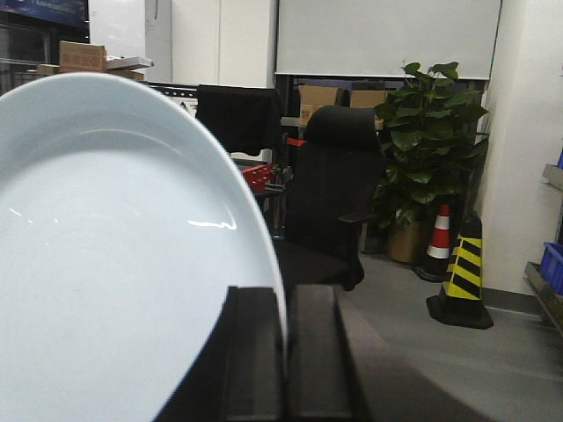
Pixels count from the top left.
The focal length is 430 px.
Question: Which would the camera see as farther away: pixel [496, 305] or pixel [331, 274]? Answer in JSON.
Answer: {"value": "pixel [496, 305]"}

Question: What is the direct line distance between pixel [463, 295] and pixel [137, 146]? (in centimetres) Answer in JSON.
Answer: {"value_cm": 237.9}

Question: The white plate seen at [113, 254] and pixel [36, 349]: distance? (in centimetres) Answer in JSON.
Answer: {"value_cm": 4.5}

